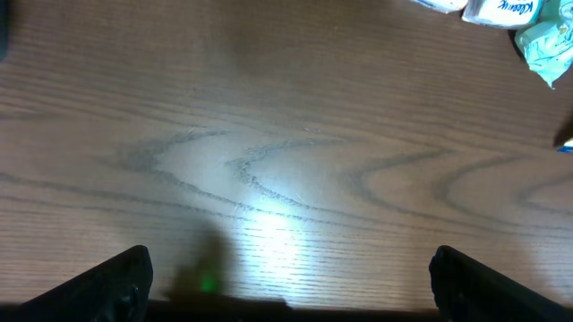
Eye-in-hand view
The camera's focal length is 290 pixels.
Q: In the approach direction, what's the distance between the fingertips and the teal packet at (543, 41) in centimetres? Answer in JSON.
A: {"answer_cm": 18.9}
Q: Quick one: lateral offset from the jaws to the teal packet at (543, 41) in centimetres? Answer in JSON. Count right as positive.
A: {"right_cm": 21.3}
